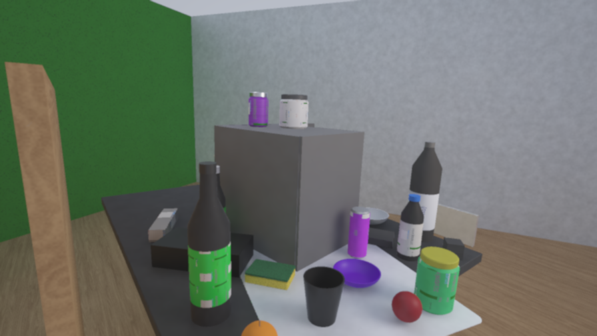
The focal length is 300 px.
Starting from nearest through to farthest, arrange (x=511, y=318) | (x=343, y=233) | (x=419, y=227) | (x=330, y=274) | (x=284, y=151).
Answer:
(x=330, y=274) → (x=284, y=151) → (x=419, y=227) → (x=343, y=233) → (x=511, y=318)

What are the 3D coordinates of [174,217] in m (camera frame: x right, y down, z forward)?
(-0.411, 0.164, 1.005)

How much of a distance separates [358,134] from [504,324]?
185.7 centimetres

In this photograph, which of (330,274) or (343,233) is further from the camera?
(343,233)

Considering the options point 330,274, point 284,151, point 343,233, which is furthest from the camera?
point 343,233

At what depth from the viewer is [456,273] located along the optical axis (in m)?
0.60

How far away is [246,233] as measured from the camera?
2.865 feet

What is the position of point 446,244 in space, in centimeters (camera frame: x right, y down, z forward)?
(41.8, 21.6, 86.1)

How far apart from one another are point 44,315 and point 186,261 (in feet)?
1.62

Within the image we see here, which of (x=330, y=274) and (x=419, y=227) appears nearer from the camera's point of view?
(x=330, y=274)

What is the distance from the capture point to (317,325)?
56.9cm

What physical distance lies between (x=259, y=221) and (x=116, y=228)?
19.70 inches

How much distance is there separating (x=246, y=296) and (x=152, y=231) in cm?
39.4

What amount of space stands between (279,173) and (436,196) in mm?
506

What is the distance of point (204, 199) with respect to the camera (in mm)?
534

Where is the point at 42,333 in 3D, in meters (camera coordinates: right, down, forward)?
(-1.420, 0.914, 1.683)

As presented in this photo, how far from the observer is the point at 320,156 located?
748 millimetres

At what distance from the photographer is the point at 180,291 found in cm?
66.1

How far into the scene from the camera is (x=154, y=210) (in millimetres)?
1142

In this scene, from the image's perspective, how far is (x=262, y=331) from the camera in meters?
0.48

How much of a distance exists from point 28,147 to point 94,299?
2.26m

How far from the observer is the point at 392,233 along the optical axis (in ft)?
3.12

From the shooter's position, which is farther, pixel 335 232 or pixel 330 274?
pixel 335 232
